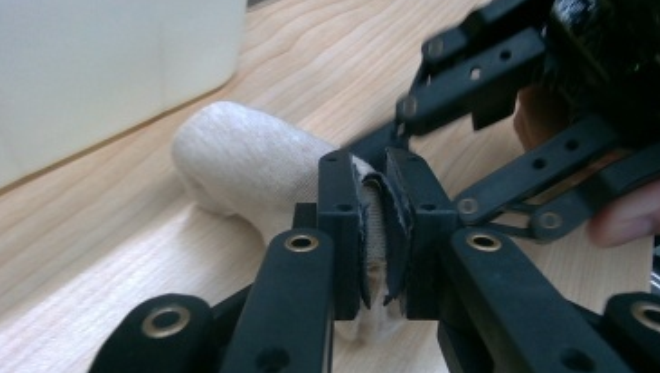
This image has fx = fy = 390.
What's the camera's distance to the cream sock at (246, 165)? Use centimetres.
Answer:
11.2 cm
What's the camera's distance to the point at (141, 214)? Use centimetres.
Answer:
14.7 cm
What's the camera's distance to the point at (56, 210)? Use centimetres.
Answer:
14.0 cm
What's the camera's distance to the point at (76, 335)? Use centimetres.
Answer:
11.8 cm
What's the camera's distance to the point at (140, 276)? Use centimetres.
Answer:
13.3 cm
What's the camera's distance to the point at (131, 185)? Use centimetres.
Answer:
15.4 cm
